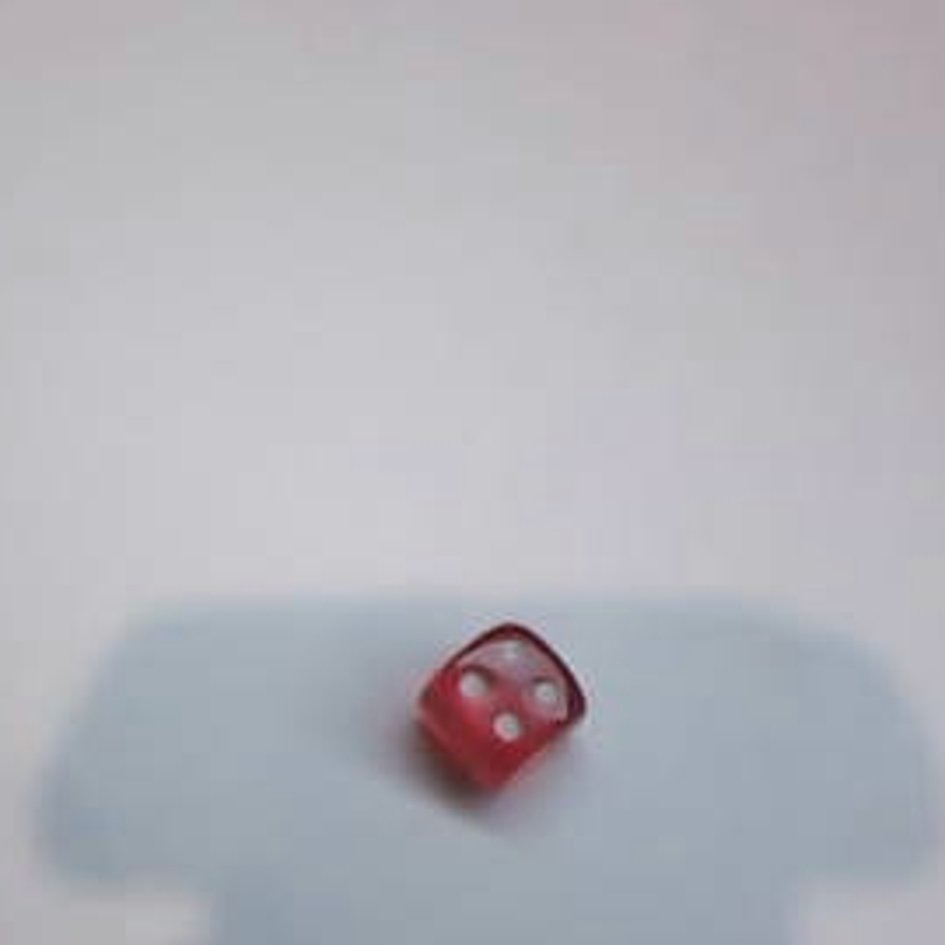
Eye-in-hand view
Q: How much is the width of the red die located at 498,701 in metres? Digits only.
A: 0.014
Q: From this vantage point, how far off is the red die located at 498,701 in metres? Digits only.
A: 0.148
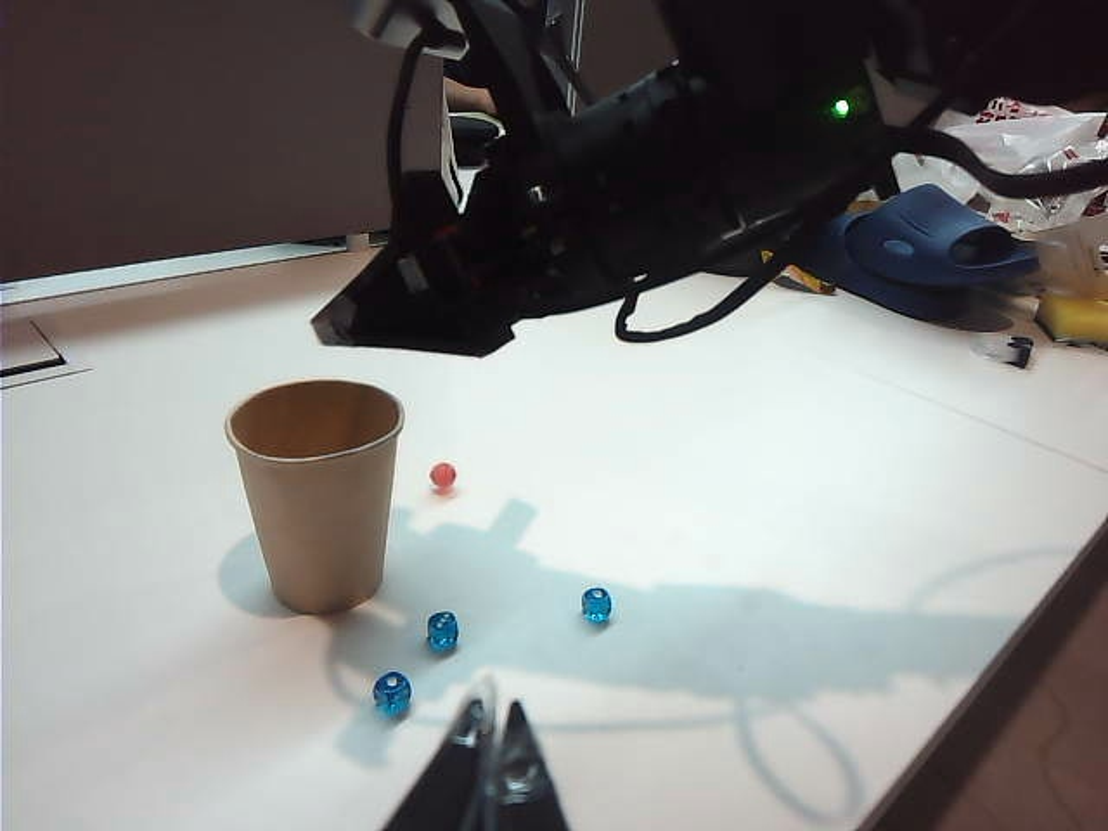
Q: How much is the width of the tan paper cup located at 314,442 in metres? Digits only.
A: 0.061
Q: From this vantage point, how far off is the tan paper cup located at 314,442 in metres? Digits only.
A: 0.390
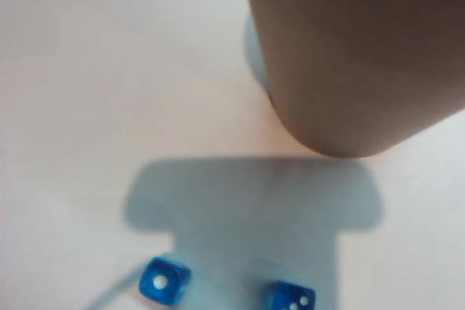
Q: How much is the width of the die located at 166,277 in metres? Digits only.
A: 0.013
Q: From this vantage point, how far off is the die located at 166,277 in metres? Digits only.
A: 0.107
